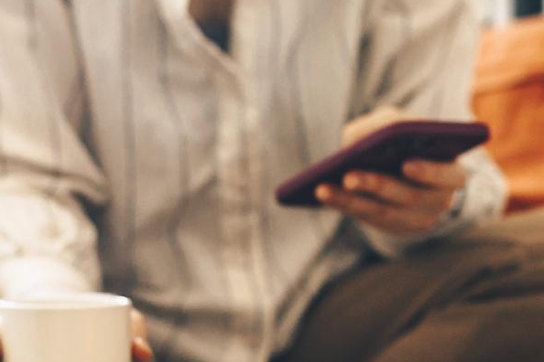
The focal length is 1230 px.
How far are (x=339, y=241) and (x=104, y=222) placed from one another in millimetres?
237

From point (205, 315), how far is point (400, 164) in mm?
275

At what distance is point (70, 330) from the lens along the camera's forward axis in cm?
80

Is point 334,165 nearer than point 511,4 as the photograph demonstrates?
Yes

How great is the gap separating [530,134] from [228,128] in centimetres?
65

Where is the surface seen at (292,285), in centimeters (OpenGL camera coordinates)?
(2, -10, -120)

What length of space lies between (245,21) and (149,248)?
0.24 m

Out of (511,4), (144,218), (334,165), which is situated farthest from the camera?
(511,4)

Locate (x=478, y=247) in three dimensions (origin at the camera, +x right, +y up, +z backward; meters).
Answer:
(0.20, -0.06, -1.18)

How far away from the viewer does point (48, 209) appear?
109 cm

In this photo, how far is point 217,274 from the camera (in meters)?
1.19

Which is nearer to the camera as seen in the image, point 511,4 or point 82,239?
point 82,239

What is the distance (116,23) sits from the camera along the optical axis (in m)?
1.17

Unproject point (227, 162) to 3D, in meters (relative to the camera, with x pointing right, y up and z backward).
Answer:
(-0.04, 0.02, -1.17)

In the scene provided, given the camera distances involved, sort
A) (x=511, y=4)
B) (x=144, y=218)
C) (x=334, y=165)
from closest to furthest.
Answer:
(x=334, y=165) → (x=144, y=218) → (x=511, y=4)

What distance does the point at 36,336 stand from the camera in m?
0.80

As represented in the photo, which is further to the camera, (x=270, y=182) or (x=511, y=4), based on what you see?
(x=511, y=4)

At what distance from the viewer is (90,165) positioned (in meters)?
1.16

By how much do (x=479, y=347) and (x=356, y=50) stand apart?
32cm

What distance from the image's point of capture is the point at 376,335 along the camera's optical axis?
117 cm

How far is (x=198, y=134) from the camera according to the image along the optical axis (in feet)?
3.88

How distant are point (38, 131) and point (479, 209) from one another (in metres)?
0.43

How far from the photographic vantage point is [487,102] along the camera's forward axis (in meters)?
1.74
